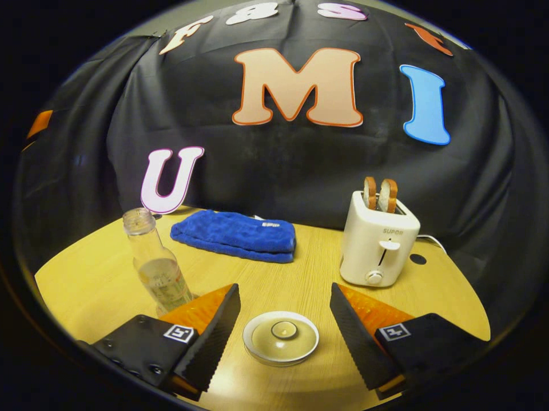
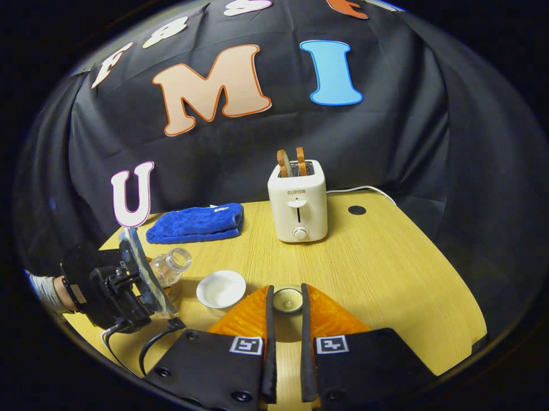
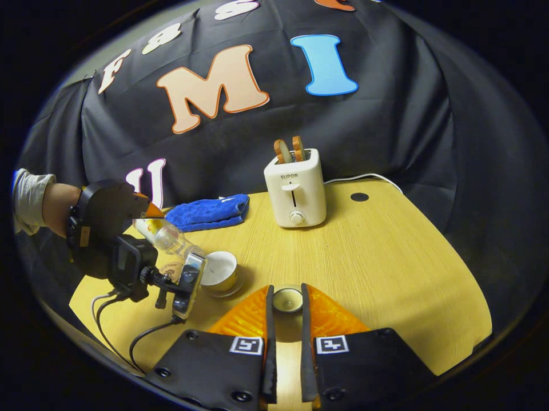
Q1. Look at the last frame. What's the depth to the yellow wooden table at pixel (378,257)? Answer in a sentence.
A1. From where the picture was taken, the yellow wooden table at pixel (378,257) is about 28.1 cm away.

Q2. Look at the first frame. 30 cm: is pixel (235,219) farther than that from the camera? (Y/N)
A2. Y

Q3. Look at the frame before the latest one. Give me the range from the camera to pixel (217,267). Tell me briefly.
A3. Measured from the camera, pixel (217,267) is 38.3 cm away.

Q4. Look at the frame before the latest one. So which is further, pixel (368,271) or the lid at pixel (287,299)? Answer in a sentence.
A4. Of pixel (368,271) and the lid at pixel (287,299), the camera is farther from pixel (368,271).

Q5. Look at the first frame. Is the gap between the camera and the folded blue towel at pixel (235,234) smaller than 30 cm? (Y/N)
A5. N

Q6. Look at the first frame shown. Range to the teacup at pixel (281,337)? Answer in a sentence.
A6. From the lens, the teacup at pixel (281,337) is about 15.4 cm away.

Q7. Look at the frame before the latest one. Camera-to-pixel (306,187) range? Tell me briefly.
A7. The camera sees pixel (306,187) at a depth of 35.0 cm.

